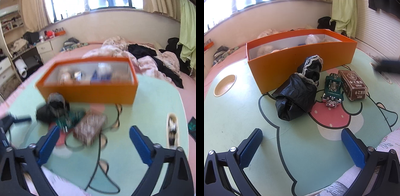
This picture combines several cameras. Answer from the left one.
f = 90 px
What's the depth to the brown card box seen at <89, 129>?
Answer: Close to 14.7 centimeters.
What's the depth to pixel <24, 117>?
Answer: Close to 17.7 centimeters.
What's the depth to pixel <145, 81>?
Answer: Close to 25.6 centimeters.
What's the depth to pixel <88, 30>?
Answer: Close to 112.8 centimeters.
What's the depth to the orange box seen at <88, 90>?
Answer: Close to 17.8 centimeters.
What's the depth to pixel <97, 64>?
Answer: Close to 26.2 centimeters.
